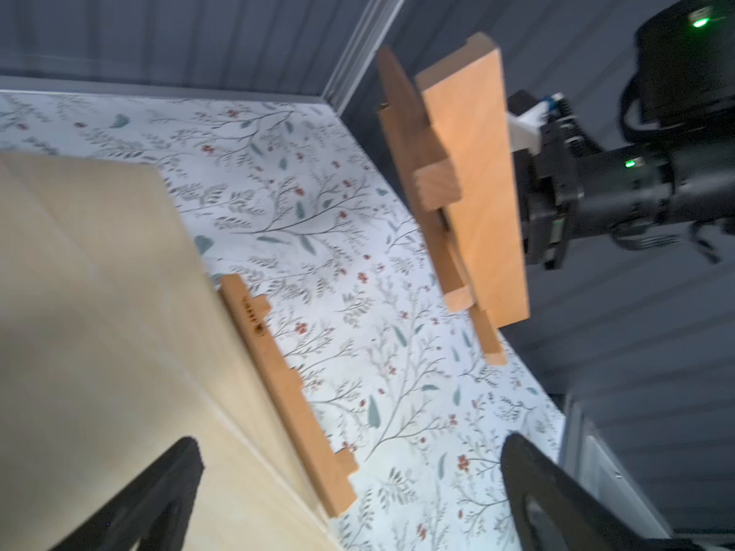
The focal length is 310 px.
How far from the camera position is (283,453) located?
21.3 cm

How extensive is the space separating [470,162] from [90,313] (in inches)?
9.44

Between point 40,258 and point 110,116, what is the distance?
0.22m

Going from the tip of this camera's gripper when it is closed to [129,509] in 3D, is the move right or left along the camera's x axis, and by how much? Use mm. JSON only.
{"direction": "left", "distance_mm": 46}

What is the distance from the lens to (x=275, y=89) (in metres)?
0.55

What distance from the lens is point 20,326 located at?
0.541 feet

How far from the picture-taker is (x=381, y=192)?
1.849 feet

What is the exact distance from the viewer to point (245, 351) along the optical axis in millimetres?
243

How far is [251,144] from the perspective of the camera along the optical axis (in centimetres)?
43.5

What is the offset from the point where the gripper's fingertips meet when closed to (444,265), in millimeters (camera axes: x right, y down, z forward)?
(48, -56, 78)

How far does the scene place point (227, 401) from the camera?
8.29 inches

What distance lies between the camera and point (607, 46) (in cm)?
41.7

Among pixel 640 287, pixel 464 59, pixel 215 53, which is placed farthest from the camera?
pixel 640 287

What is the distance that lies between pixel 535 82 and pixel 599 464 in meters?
0.59

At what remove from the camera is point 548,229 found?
214 millimetres

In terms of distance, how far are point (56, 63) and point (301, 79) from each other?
359 mm

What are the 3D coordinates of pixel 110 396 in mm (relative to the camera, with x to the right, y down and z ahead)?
(-151, 66, 171)

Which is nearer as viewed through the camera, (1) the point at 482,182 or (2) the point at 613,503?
(1) the point at 482,182

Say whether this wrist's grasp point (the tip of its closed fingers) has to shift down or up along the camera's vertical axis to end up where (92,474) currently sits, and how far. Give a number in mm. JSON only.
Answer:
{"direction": "down", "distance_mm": 44}

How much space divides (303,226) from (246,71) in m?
0.28

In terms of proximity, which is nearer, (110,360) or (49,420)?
(49,420)

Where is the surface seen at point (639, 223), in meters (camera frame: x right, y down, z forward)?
(0.175, -0.031, 0.212)

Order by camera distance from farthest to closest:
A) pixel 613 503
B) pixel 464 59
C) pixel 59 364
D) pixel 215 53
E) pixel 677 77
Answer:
pixel 613 503, pixel 215 53, pixel 677 77, pixel 59 364, pixel 464 59

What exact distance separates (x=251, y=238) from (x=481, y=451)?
384mm

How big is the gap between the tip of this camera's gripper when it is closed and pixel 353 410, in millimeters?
251

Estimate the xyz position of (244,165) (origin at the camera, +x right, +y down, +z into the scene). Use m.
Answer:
(-0.167, -0.139, 0.408)

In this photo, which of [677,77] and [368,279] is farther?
[368,279]
